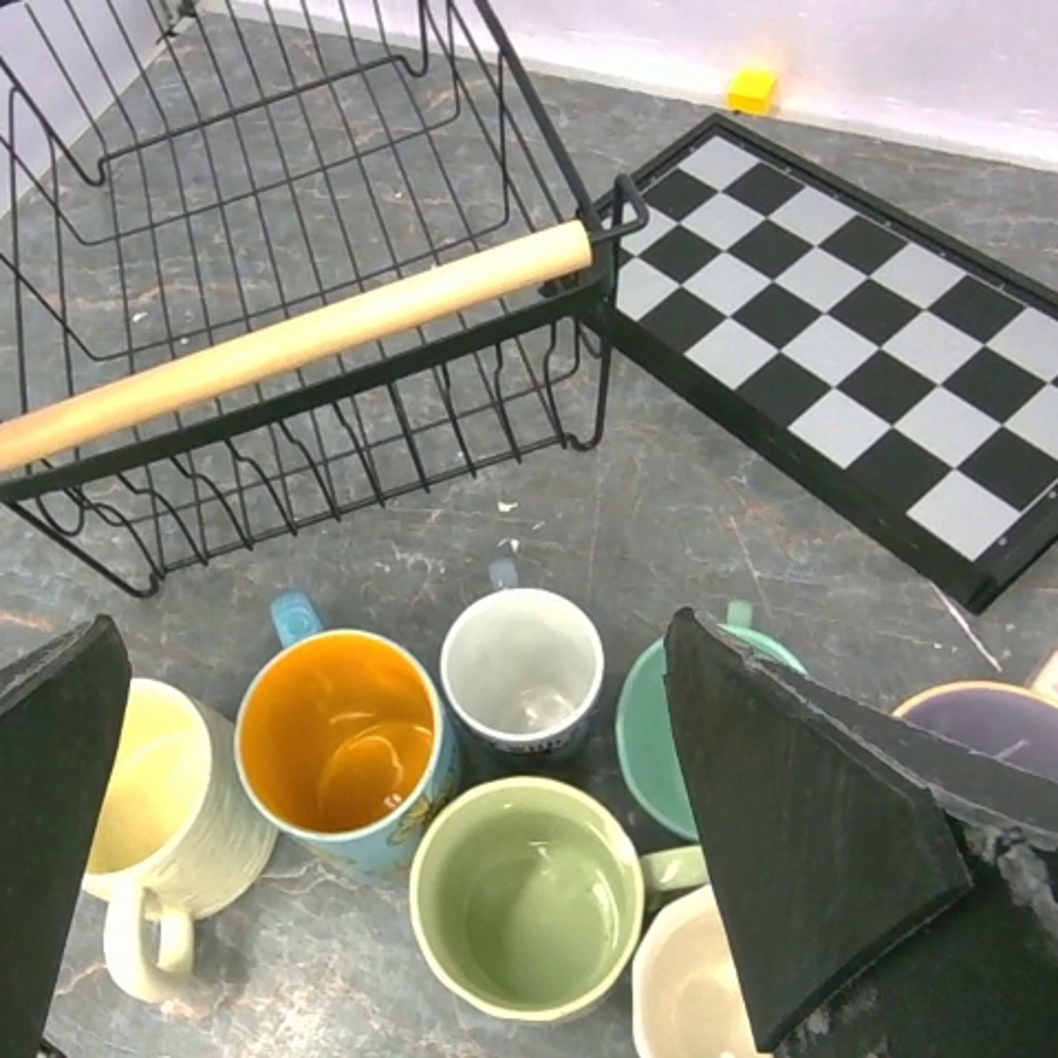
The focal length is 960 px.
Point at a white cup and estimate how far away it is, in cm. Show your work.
Pixel: (184, 836)
Endpoints: (145, 998), (214, 713)
Span in pixels = √((214 − 145)² + (998 − 713)²) = 293 px
Physical span ≈ 12.1 cm
Distance = focal length × physical span ÷ span in pixels = 960 × 12.1 ÷ 293 = 39.6 cm
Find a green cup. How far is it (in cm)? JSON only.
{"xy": [534, 882], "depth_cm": 43.3}
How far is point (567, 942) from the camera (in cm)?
42.0
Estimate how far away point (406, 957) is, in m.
0.436
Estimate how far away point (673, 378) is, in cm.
54.5
